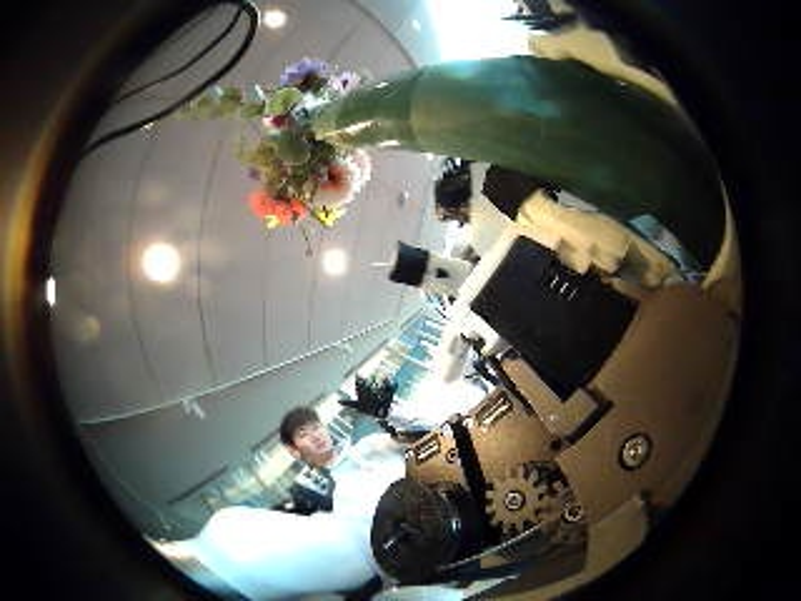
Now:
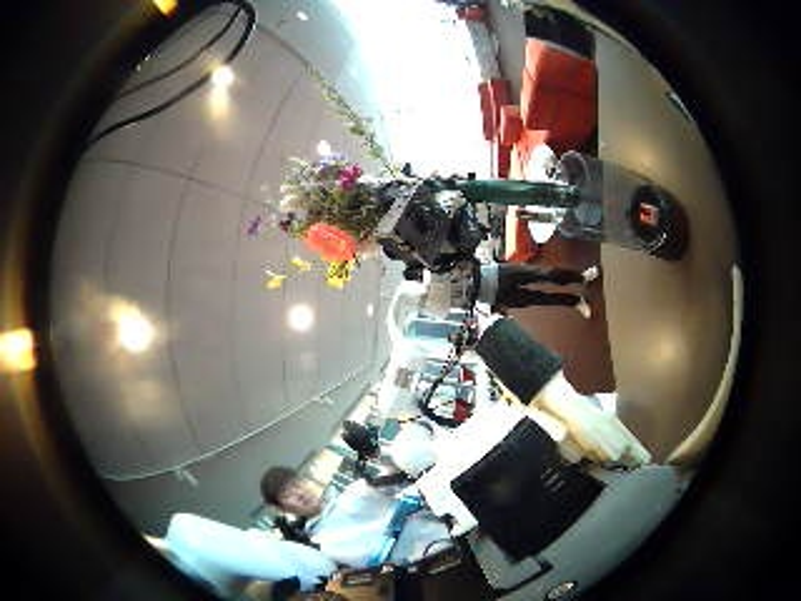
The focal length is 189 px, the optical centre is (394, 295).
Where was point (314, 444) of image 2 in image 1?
[326, 389]
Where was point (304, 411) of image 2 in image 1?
[323, 354]
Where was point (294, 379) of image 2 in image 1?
[320, 321]
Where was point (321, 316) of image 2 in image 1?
[354, 263]
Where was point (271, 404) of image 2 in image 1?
[294, 343]
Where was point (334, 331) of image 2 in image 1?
[365, 280]
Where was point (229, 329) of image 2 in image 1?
[262, 264]
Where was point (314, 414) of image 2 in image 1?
[332, 358]
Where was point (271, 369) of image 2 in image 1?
[299, 309]
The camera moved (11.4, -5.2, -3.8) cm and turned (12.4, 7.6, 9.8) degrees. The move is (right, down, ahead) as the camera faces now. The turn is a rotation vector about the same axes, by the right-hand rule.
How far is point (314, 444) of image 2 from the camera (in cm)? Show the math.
Match in image 1: (326, 389)
Lens distortion: too large to triangulate
Depth by eye ≈ 214.6 cm
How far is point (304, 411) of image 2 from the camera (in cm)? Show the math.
Match in image 1: (323, 354)
Lens distortion: too large to triangulate
Depth by eye ≈ 206.9 cm
